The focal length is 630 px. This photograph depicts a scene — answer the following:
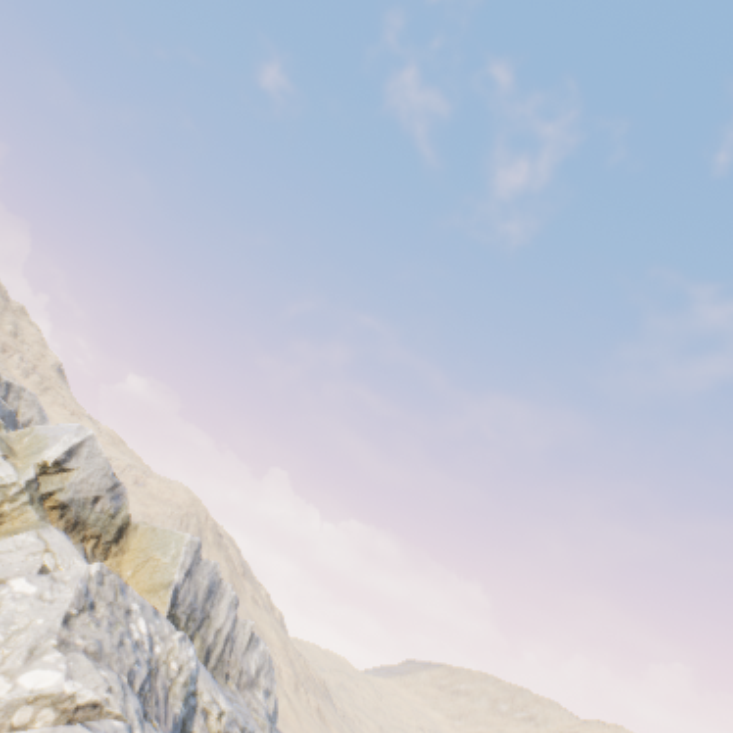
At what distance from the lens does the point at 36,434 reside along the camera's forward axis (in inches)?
1028

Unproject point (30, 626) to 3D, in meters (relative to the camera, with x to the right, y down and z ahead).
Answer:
(-7.66, 5.95, 14.36)

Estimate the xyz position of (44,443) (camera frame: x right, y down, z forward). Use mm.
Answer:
(-12811, 3128, 24976)

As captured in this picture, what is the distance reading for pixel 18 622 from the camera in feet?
47.3

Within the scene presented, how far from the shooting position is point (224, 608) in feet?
95.6

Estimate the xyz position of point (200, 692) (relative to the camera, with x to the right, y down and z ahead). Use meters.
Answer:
(-5.70, 11.29, 21.73)

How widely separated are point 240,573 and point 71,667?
6997 centimetres

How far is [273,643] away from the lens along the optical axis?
71.3m

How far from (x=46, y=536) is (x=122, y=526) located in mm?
5680

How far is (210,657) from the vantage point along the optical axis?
27513 mm

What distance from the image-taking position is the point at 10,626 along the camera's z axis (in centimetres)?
1422

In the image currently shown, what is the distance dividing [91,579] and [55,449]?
917 centimetres

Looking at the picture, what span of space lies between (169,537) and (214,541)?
5453 centimetres

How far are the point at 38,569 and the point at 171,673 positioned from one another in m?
5.62

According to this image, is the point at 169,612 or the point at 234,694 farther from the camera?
the point at 234,694

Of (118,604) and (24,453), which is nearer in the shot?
(118,604)

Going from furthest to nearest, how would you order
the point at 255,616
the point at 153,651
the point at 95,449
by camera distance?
the point at 255,616, the point at 95,449, the point at 153,651

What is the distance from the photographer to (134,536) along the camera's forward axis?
27.2 meters

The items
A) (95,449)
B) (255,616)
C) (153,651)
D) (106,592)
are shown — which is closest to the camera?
(106,592)

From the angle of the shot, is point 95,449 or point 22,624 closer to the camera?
point 22,624

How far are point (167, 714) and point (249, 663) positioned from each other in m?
13.8

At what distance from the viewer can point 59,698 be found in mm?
12910

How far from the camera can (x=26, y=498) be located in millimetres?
22618
